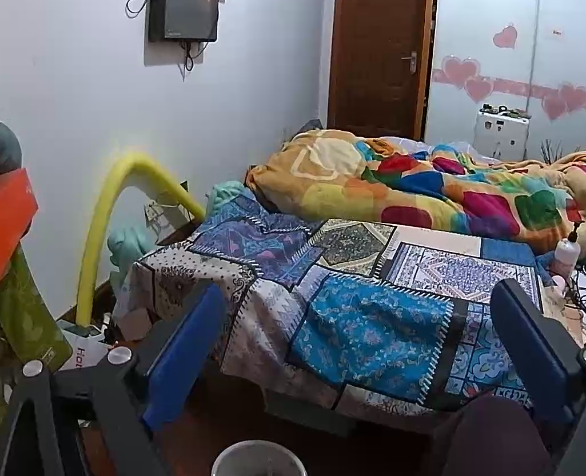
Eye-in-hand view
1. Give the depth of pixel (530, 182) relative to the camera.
87.2 cm
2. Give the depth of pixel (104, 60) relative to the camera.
102.2 cm
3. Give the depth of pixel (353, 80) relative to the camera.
301.2 cm
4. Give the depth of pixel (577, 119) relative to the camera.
186.9 cm
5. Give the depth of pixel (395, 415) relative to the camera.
54.7 cm
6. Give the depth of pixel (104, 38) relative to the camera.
97.8 cm
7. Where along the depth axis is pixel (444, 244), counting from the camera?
78.2 cm
